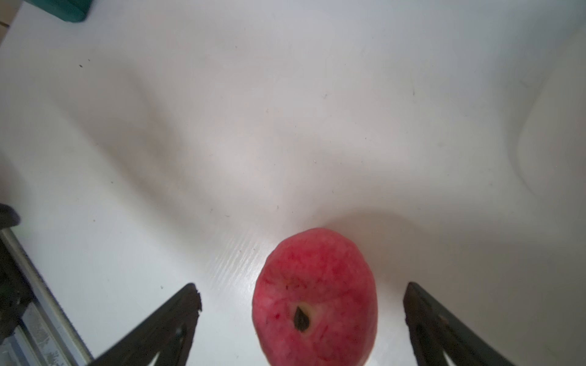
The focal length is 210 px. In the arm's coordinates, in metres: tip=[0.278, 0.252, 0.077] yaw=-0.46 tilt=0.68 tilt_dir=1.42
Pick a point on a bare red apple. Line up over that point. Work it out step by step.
Bare red apple: at (315, 301)
Spot straight below the gripper: (298, 296)
Offset right in the picture ≈ 0.008 m
Offset up in the picture ≈ -0.002 m
Picture right, in the arm's axes = (cos(yaw), sin(yaw)) = (cos(-0.46), sin(-0.46)) = (0.896, -0.444)
Picture up, in the arm's axes = (-sin(yaw), cos(yaw)) = (0.444, 0.896)
Move = offset right × picture right + offset up × picture up = 0.008 × (0.896, -0.444) + (-0.002) × (0.444, 0.896) = (0.006, -0.005) m
New position = tip + move = (0.278, 0.252) + (0.006, -0.005) = (0.284, 0.247) m
Length of the move = √(0.006² + (-0.005)²) = 0.008 m
Lined up already (within 0.02 m)? 0.008 < 0.02, so yes
